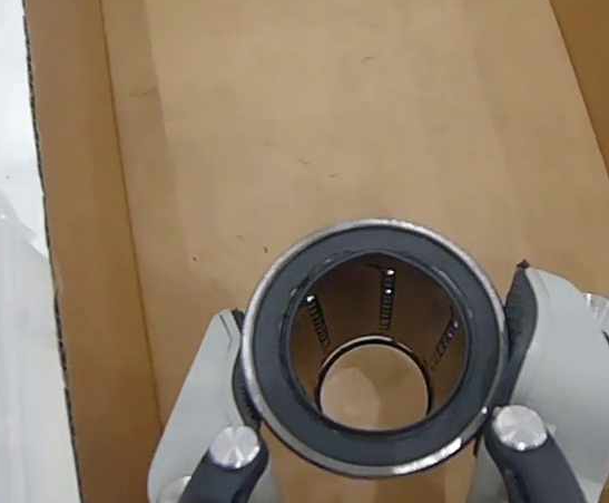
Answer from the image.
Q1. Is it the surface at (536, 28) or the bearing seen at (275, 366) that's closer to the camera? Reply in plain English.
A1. Weighing the surface at (536, 28) against the bearing seen at (275, 366) for camera distance, the nearer is the bearing seen at (275, 366).

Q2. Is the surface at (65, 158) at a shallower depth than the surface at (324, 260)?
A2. Nope.

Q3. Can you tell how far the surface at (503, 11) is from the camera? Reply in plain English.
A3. As far as I can tell, the surface at (503, 11) is 245 millimetres from the camera.

